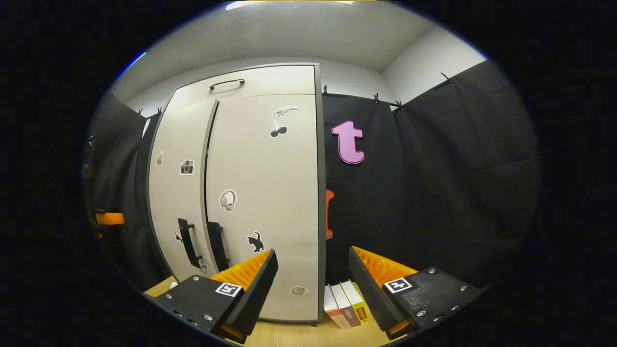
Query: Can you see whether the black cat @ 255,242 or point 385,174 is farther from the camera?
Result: point 385,174
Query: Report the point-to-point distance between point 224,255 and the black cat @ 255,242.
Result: 7.8cm
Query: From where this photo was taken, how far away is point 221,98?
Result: 32.4cm
